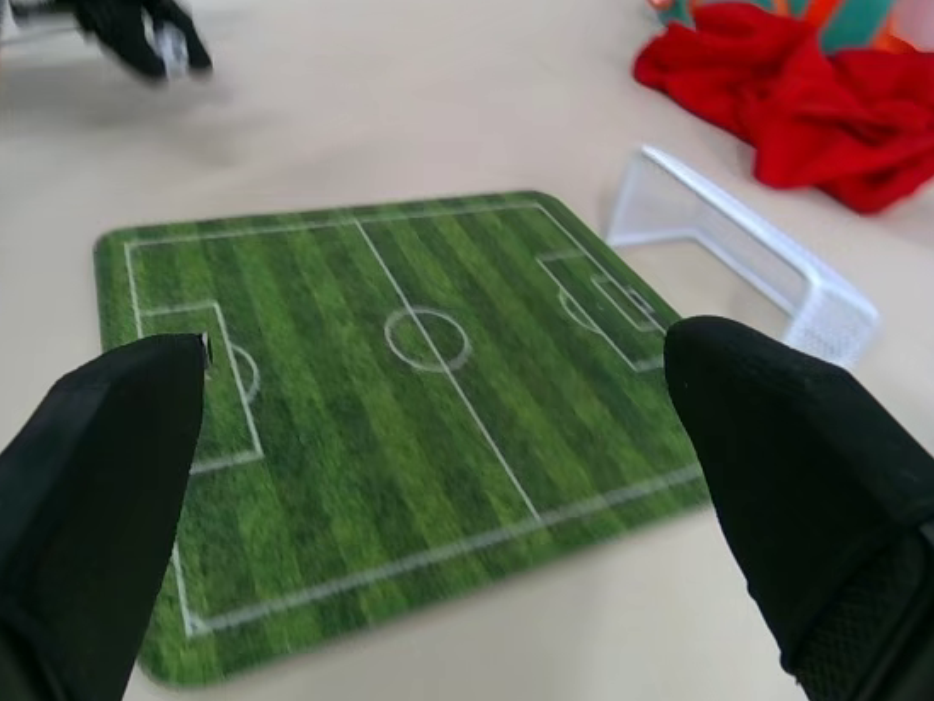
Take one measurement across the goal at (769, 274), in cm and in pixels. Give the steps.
Real size: about 13.0 cm
Edges: (619, 188), (873, 334)
Size in pixels = sqrt((873 - 619)^2 + (334 - 188)^2) = 293 px
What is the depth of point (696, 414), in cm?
9.1
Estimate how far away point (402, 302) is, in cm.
28.8
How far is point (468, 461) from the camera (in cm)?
22.4
